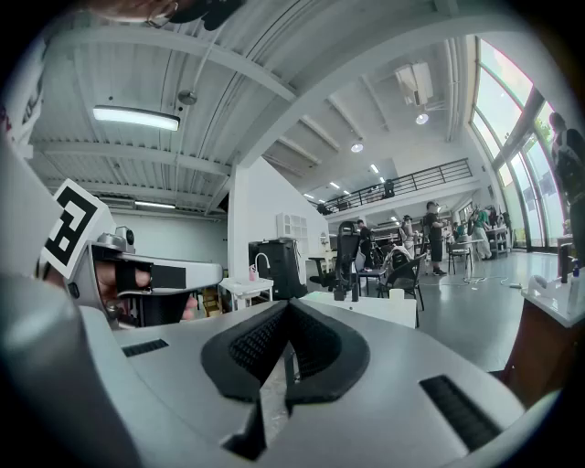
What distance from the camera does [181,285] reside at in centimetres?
9.6

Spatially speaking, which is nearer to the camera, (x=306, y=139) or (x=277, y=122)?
(x=277, y=122)

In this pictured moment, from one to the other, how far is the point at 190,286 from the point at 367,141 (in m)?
7.707

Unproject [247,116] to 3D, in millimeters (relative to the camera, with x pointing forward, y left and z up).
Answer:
(1537, 606, 1587)

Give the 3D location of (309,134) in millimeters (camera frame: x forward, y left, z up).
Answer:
(5769, -872, 4593)

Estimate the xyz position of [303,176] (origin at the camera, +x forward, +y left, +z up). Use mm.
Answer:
(8238, -741, 3381)

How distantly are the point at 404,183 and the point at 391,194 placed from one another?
73.0cm

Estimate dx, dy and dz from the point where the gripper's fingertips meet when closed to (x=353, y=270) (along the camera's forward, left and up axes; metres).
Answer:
(1.464, -0.768, -0.425)

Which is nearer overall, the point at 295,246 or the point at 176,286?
the point at 176,286

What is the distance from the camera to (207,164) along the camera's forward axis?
2200mm

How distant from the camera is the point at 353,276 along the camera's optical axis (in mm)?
1542

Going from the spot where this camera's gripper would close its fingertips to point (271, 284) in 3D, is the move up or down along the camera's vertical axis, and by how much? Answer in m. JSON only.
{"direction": "down", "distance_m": 0.552}

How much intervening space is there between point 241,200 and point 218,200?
191.9cm

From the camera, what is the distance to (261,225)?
3.285m

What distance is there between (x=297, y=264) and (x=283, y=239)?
499mm

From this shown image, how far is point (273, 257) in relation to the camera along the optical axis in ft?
6.722

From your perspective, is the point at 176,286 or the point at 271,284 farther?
the point at 271,284

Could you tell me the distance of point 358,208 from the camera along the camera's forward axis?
6.027m

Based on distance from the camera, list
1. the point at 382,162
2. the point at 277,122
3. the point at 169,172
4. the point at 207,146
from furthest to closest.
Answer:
1. the point at 382,162
2. the point at 169,172
3. the point at 207,146
4. the point at 277,122

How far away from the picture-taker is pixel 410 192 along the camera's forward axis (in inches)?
174.98

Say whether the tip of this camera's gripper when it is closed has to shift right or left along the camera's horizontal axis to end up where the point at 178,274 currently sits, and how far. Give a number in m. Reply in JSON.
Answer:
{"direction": "left", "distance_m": 0.090}

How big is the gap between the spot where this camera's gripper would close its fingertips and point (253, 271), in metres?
1.701

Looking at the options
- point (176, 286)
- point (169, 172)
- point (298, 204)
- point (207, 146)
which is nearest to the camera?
point (176, 286)

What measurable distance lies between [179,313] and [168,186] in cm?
419.3

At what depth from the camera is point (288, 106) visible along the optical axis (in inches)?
48.29

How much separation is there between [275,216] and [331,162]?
5300mm

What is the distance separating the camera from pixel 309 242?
4.362 meters
